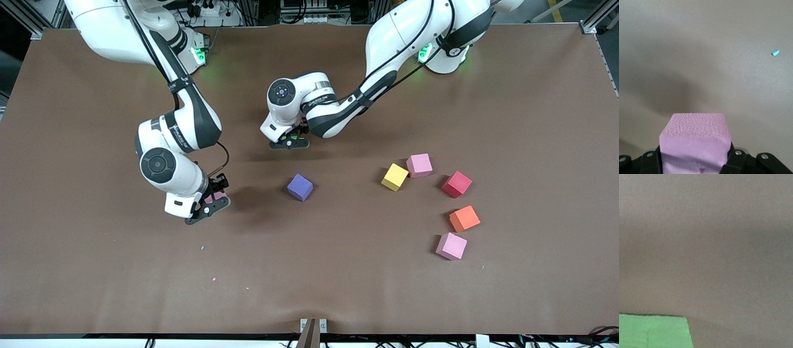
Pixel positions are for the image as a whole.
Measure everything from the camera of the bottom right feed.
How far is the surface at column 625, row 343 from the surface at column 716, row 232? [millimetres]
69 mm

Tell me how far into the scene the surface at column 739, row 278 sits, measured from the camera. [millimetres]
178 mm

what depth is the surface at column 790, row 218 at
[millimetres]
175 mm

